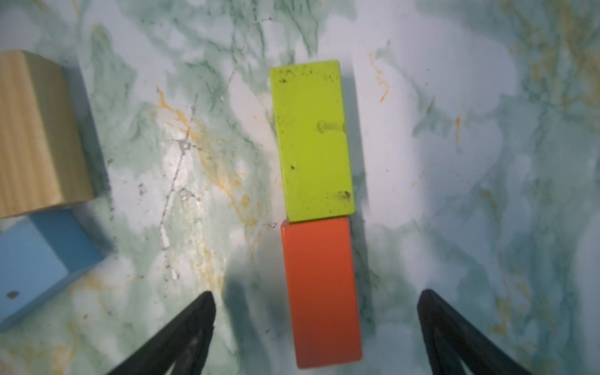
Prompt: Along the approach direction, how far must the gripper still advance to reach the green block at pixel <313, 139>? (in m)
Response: Around 0.023 meters

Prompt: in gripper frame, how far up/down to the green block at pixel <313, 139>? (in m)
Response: 0.064 meters up

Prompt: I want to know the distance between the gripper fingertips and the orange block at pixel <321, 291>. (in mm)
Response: Around 11 millimeters

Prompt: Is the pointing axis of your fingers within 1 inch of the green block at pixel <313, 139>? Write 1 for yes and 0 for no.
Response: 0

